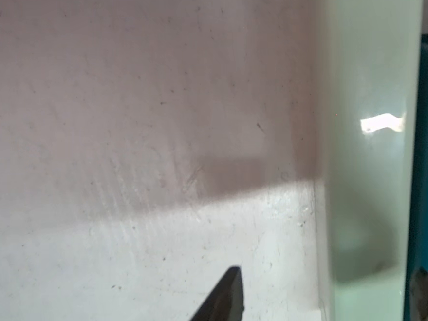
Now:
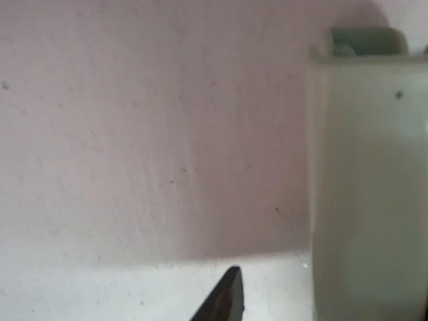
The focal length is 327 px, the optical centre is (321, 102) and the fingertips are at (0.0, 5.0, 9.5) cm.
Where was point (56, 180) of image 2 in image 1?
[49, 106]
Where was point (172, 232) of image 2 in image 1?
[164, 152]
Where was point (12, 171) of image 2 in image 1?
[4, 99]
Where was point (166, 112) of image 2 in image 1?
[156, 35]
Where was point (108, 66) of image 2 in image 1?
out of view
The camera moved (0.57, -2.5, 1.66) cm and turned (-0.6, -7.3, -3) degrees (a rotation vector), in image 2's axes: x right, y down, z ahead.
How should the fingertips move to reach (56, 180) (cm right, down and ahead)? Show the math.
Match in image 1: (49, 106)
Lens distortion: small
With the camera's turn undone = (49, 106) rotated by (0.6, 7.3, 3) degrees = (113, 90)
Shift in y = 90 − 180 = -90 px
Pixels from centre = 90 − 102 = -12 px
Depth = (focal length × move down − pixels from centre × move ahead) / shift = (327 × (-2.5) − (-12) × 1.66) / (-90) = (-817.5 − (-19.92)) / (-90) = -797.58 / (-90) = 8.9 cm
Right of the camera = (x − centre x) × depth / focal length = (56 − 321) × 8.9 / 327 = -7.2 cm
Down from the camera = (y − centre y) × depth / focal length = (180 − 102) × 8.9 / 327 = 2.1 cm
From the fingertips = (right, down, depth) − fingertips = (-7.2, 2.1, 8.9) − (0.0, 5.0, 9.5) = (-7.2, -2.9, -0.6) cm
Is that point where the fingertips would close? no
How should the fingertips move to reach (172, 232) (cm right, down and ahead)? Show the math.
Match in image 1: (164, 152)
Lens distortion: small
With the camera's turn undone = (164, 152) rotated by (0.6, 7.3, 3) degrees = (211, 139)
Shift in y = 139 − 232 = -93 px
Pixels from centre = 139 − 102 = 37 px
Depth = (focal length × move down − pixels from centre × move ahead) / shift = (327 × (-2.5) − 37 × 1.66) / (-93) = (-817.5 − 61.42) / (-93) = -878.92 / (-93) = 9.5 cm
Right of the camera ≈ -4.3 cm
Down from the camera ≈ 3.5 cm
From the fingertips = (right, down, depth) − fingertips = (-4.3, 3.5, 9.5) − (0.0, 5.0, 9.5) = (-4.3, -1.5, 0.0) cm
Is that point where the fingertips would close? maybe
